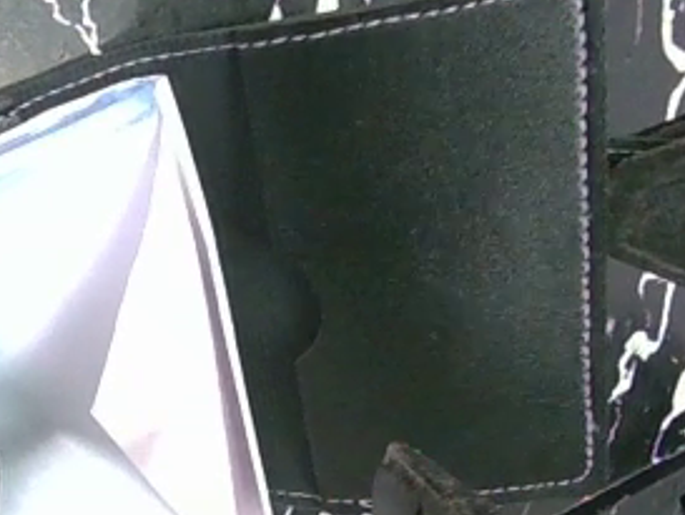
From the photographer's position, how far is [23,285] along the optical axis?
0.469 feet

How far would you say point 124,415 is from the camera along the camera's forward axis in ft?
0.53

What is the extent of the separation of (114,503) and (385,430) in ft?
0.18

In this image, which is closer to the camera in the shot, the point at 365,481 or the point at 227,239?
the point at 227,239

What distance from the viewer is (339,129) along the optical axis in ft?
0.55

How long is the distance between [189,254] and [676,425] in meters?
0.24

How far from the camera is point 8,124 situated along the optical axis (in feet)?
0.50

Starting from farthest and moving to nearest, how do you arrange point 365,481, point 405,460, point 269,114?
point 365,481
point 269,114
point 405,460

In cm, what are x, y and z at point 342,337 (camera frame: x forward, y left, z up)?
(18.3, 0.0, -1.5)

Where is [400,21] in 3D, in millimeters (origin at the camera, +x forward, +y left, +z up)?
(164, -9, 38)

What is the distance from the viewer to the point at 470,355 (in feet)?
0.60

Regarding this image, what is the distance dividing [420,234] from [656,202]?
5.4cm

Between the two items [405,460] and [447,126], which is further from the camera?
[447,126]

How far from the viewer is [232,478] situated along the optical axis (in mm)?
181

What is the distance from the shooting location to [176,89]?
16.5 centimetres

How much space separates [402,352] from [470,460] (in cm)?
2.7

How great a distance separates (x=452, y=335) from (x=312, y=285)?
2.7cm

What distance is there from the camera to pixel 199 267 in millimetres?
166

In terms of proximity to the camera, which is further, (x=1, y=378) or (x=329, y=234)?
(x=329, y=234)

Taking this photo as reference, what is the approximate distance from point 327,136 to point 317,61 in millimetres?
12

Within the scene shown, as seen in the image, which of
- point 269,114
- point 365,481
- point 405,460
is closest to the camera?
point 405,460

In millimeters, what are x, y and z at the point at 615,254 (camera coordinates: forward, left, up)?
(209, -54, 0)

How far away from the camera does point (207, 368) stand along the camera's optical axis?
0.561ft
